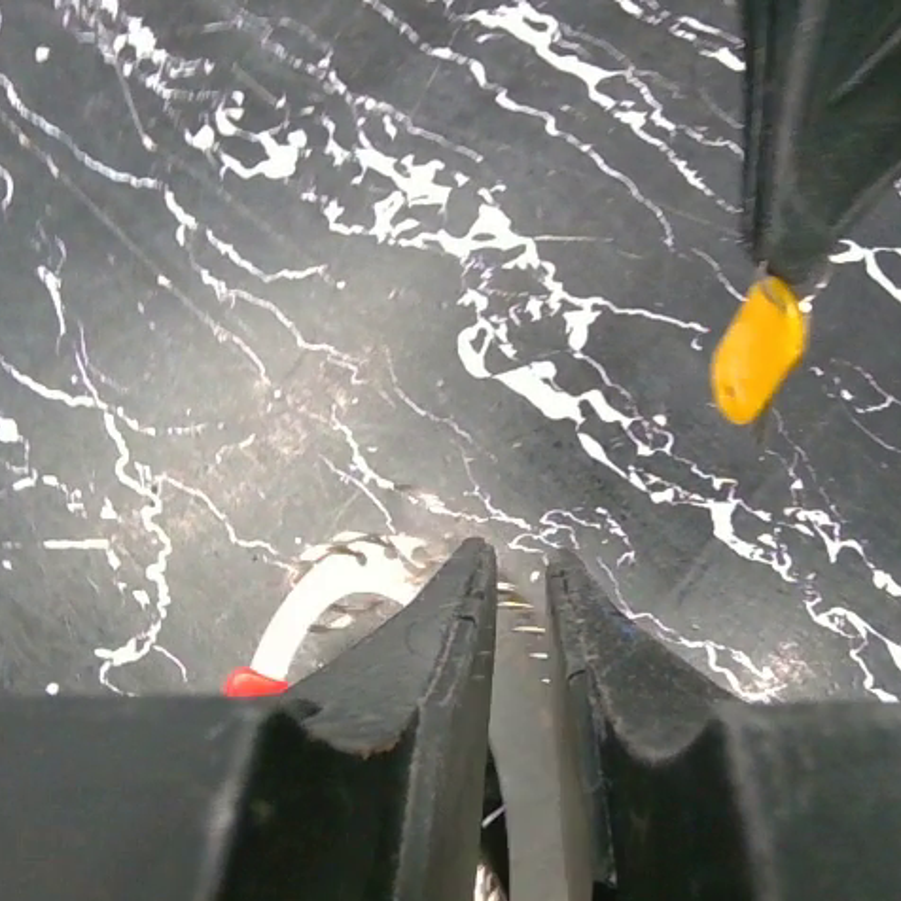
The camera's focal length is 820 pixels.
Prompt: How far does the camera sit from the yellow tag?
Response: ~19.6 cm

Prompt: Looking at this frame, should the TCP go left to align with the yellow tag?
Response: no

